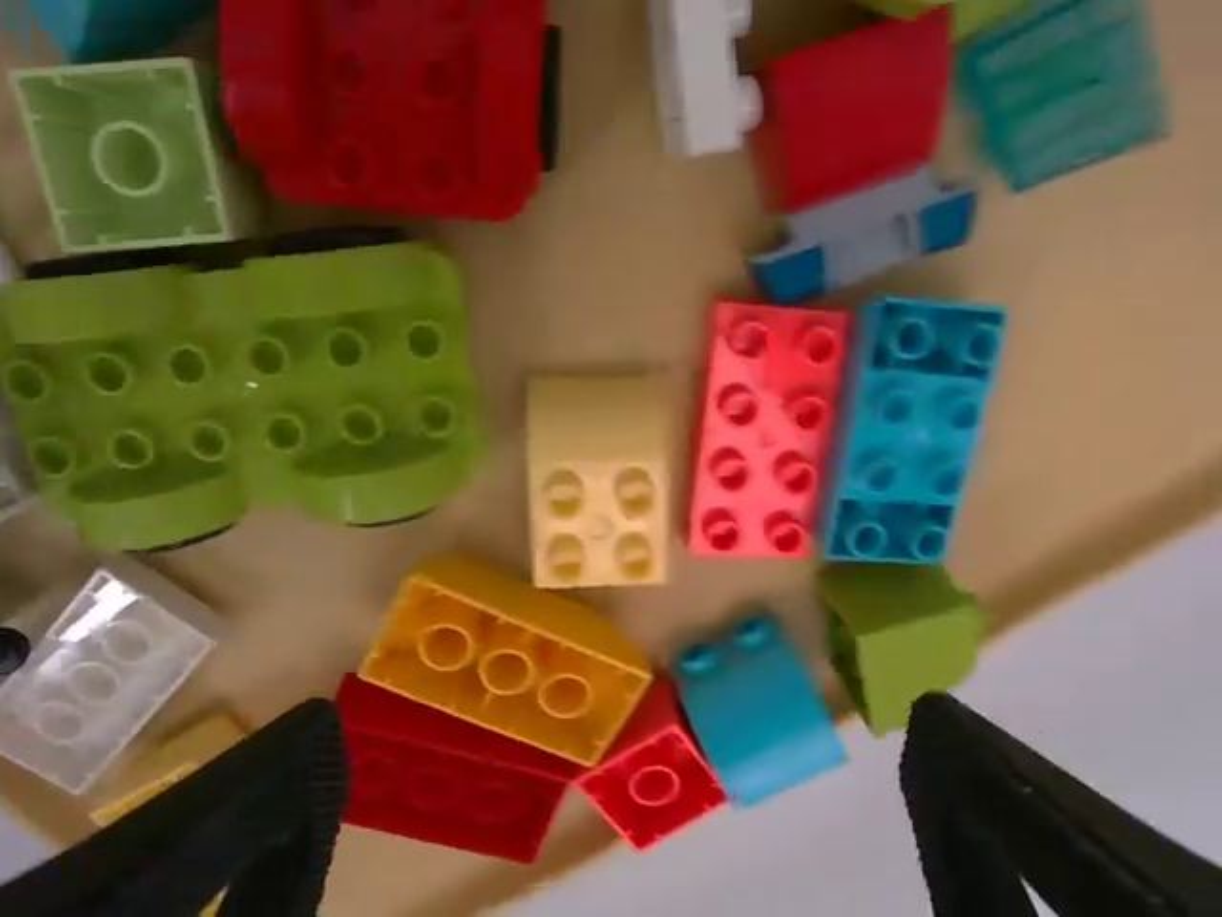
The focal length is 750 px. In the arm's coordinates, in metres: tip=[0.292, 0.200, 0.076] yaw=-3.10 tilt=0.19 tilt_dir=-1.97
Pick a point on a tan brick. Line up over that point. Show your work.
Tan brick: pixel (598, 482)
Going straight down, the gripper lands at: (600, 516)
Error right in the picture ≈ 0.000 m
Error up in the picture ≈ 0.007 m
Picture right, in the arm's axes = (cos(yaw), sin(yaw)) = (cos(-3.10), sin(-3.10)) = (-0.999, -0.042)
Picture up, in the arm's axes = (-sin(yaw), cos(yaw)) = (0.042, -0.999)
Move = error right × picture right + error up × picture up = 0.000 × (-0.999, -0.042) + 0.007 × (0.042, -0.999) = (0.000, -0.007) m
New position = tip + move = (0.292, 0.200) + (0.000, -0.007) = (0.292, 0.193) m
Distance to move = √(0.000² + (-0.007)²) = 0.007 m
Lined up already (within 0.02 m)? 0.007 < 0.02, so yes
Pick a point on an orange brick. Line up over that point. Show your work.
Orange brick: pixel (506, 660)
Going straight down, the gripper lands at: (600, 516)
Error right in the picture ≈ -0.024 m
Error up in the picture ≈ -0.041 m
Picture right, in the arm's axes = (cos(yaw), sin(yaw)) = (cos(-3.10), sin(-3.10)) = (-0.999, -0.042)
Picture up, in the arm's axes = (-sin(yaw), cos(yaw)) = (0.042, -0.999)
Move = error right × picture right + error up × picture up = -0.024 × (-0.999, -0.042) + (-0.041) × (0.042, -0.999) = (0.022, 0.042) m
New position = tip + move = (0.292, 0.200) + (0.022, 0.042) = (0.314, 0.242) m
Distance to move = √(0.022² + 0.042²) = 0.047 m
Lined up already (within 0.02 m)? 0.047 ≥ 0.02, so no
